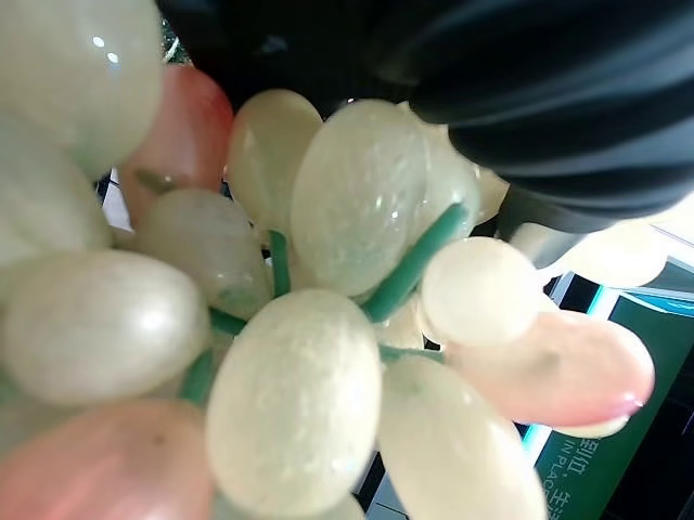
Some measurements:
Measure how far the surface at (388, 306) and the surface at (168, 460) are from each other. 2.0 inches
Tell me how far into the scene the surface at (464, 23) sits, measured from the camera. 1.6 inches
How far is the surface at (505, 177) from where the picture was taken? 2.5 inches
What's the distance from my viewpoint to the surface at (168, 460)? 2.3 inches
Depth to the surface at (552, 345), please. 2.7 inches
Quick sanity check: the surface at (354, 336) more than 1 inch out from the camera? Yes
